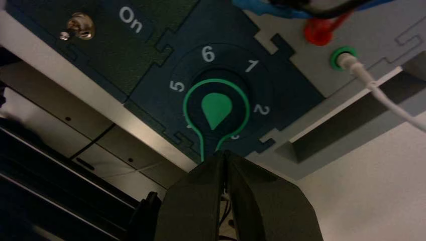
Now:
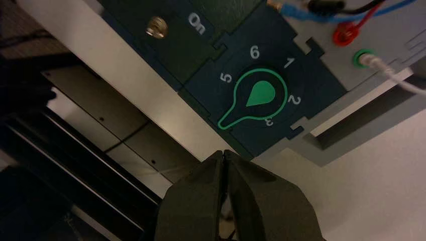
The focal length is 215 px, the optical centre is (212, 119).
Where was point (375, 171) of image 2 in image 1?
[359, 167]
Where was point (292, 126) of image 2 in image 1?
[261, 139]
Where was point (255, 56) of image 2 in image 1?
[209, 60]
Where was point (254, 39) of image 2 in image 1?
[206, 38]
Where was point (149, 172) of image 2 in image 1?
[126, 171]
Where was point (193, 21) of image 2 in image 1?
[125, 17]
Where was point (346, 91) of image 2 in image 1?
[324, 98]
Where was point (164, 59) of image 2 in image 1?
[99, 66]
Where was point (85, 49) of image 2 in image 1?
[22, 47]
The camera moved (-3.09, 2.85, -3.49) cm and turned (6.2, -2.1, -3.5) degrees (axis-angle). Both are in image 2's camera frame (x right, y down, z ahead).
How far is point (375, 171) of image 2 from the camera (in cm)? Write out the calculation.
Same point in image 1: (359, 167)
Lens distortion: small
With the camera's turn undone = (359, 167) rotated by (-6.2, 2.1, 3.5) degrees = (372, 204)
Parallax in y = 204 - 171 = 33 px
Pixels from centre = 204 - 119 = 85 px
Depth = (focal length × move down - pixels from centre × move ahead) / parallax = (215 × 2.85 - 85 × (-3.49)) / 33 = (612.75 - (-296.65)) / 33 = 909.4 / 33 = 27.6 cm
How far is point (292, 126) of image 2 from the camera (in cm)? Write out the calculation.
Same point in image 1: (261, 139)
Lens distortion: small
With the camera's turn undone = (261, 139) rotated by (-6.2, 2.1, 3.5) degrees = (268, 166)
Parallax in y = 166 - 126 = 40 px
Pixels from centre = 166 - 119 = 47 px
Depth = (focal length × move down - pixels from centre × move ahead) / parallax = (215 × 2.85 - 47 × (-3.49)) / 40 = (612.75 - (-164.03)) / 40 = 776.78 / 40 = 19.4 cm
